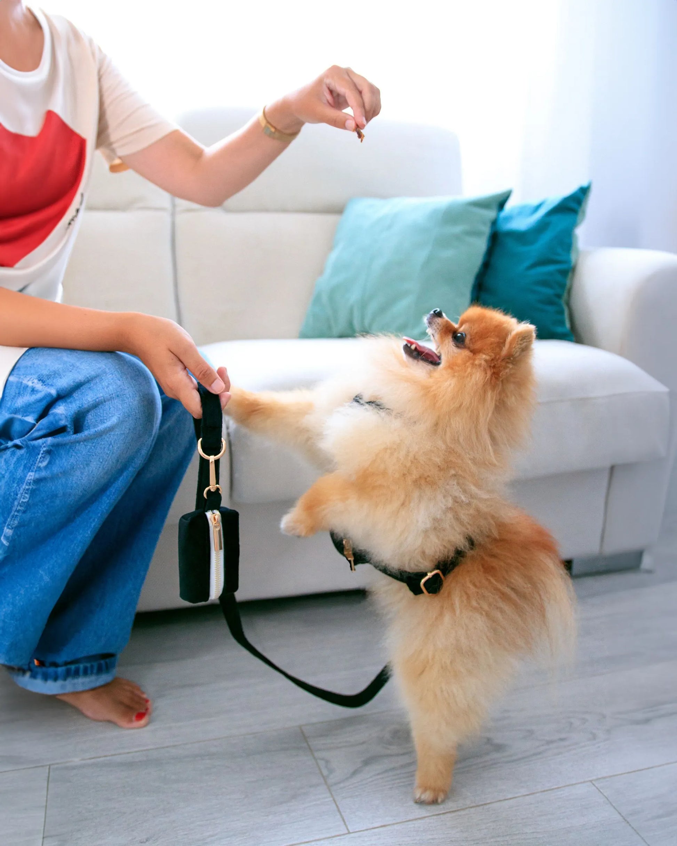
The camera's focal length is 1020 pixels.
Sanity check: how long is the sofa cushion at column 563, row 419 really?
Answer:
close to 0.67 metres
Give me the longest visible dimension of the light teal throw pillow at column 400, row 264.
Answer:
Around 0.43 metres long.
Estimate the real-world distance between the dark teal throw pillow at column 534, row 263 and the sofa cushion at column 563, row 419.
Answer:
About 0.36 metres, straight-line.
